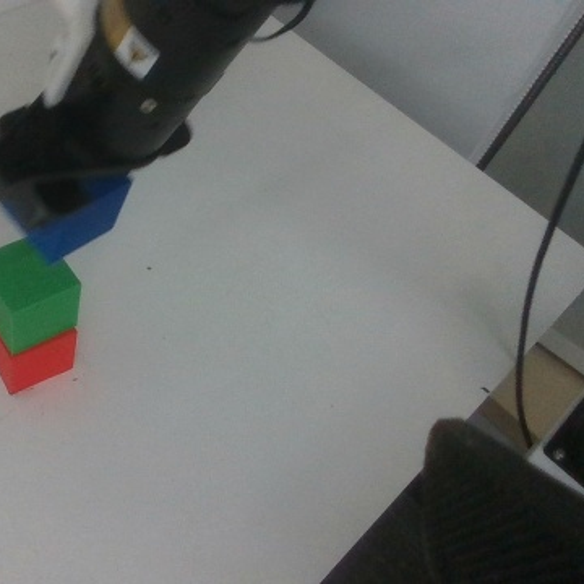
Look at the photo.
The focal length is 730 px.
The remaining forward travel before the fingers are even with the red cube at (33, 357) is 35 cm.
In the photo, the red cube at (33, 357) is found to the left of the gripper.
